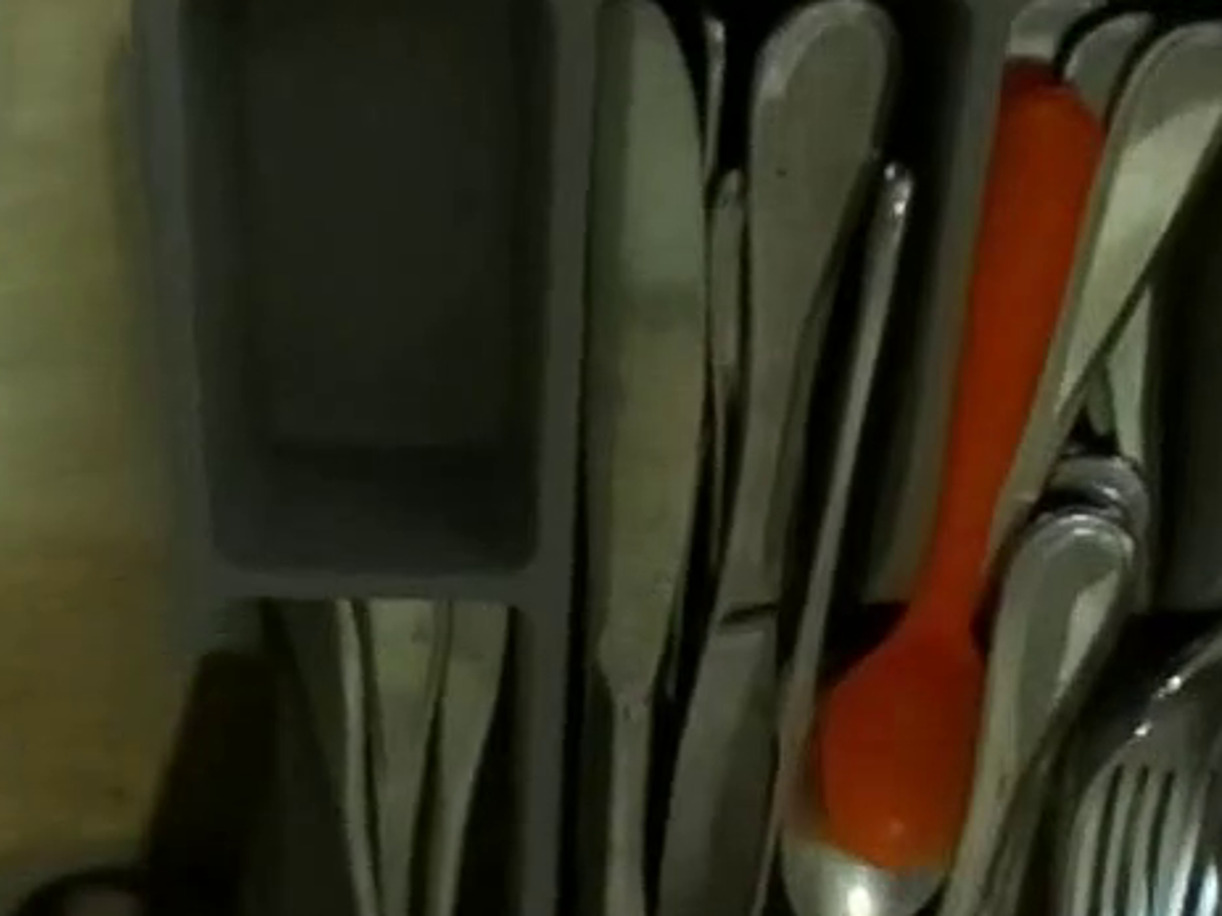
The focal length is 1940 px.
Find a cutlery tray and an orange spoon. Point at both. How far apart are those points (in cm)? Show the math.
Cutlery tray: pixel (354, 62), depth ~ 34.5 cm
Orange spoon: pixel (906, 700), depth ~ 37.6 cm
Gap across the image ~ 15.8 cm
Depth gap = 37.6 - 34.5 = 3.1 cm
Straight-line distance = sqrt(gap across the image**2 + depth gap**2) = sqrt(15.8**2 + 3.1**2) = 16.1 cm
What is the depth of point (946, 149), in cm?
31.2
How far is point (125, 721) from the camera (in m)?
0.426
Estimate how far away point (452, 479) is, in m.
0.376
